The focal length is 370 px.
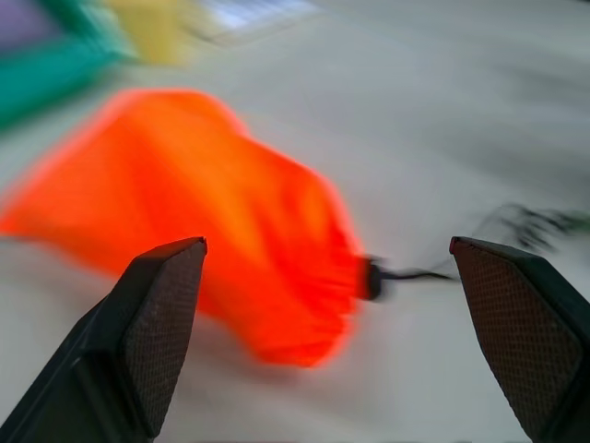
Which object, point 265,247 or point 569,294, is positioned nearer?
point 569,294

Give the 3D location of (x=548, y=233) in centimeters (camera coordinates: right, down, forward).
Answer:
(15.1, 0.6, 21.4)

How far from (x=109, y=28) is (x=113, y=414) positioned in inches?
11.56

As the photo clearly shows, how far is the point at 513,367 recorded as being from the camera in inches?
2.93

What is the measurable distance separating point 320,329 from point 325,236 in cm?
4.4

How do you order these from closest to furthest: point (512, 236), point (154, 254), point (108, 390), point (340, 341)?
point (108, 390), point (154, 254), point (340, 341), point (512, 236)

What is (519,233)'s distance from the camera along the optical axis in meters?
0.211

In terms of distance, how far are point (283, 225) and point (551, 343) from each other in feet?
0.374

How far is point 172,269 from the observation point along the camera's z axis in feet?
0.258

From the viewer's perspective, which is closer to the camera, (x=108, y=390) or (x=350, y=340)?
(x=108, y=390)

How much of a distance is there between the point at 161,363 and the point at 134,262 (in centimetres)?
2.2

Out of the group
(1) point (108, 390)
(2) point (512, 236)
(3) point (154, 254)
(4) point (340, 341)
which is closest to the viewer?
(1) point (108, 390)

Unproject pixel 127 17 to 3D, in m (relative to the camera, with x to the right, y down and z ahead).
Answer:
(-0.135, -0.166, 0.290)

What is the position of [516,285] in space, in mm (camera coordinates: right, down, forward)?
(46, 13, 74)

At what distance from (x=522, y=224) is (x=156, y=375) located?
8.77 inches

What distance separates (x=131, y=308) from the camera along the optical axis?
6.4cm

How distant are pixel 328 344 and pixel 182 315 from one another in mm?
81

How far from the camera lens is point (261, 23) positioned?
0.366 meters

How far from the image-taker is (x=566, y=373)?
6.1cm

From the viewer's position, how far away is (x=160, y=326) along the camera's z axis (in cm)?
7.1

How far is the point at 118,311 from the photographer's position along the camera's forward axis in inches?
2.52

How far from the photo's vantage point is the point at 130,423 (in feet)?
0.212
